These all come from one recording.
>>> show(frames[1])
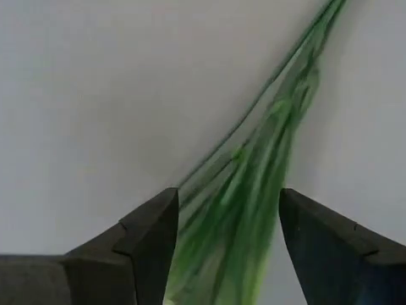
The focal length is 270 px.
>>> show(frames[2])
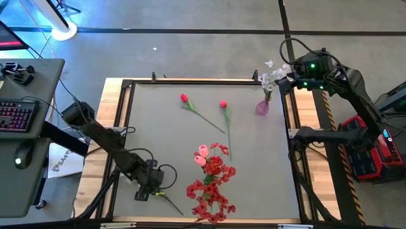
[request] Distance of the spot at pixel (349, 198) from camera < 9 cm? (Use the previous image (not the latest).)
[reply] No
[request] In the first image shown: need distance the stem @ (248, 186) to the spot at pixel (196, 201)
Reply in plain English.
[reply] Straight line: 2.6 cm.
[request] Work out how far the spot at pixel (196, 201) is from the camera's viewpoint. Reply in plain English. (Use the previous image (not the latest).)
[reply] 12.9 cm or so.
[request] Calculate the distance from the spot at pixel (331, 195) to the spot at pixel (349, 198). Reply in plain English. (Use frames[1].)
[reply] About 1.3 cm.
